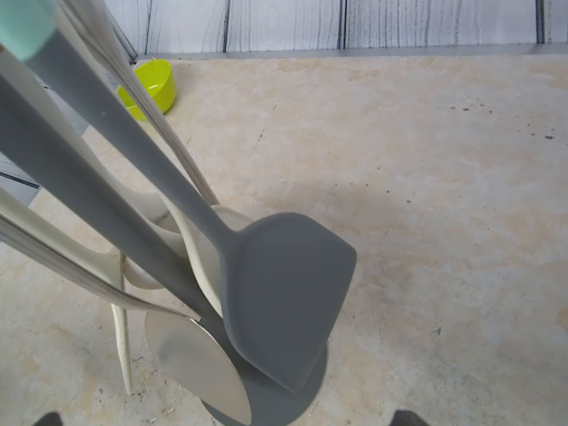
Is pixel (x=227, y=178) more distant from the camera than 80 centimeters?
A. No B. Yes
A.

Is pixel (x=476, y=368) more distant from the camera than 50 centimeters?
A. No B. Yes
A.

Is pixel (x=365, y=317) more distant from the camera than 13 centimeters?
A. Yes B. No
A.

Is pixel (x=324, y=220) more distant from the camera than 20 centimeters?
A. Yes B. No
A.

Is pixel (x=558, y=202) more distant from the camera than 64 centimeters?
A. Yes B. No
B.

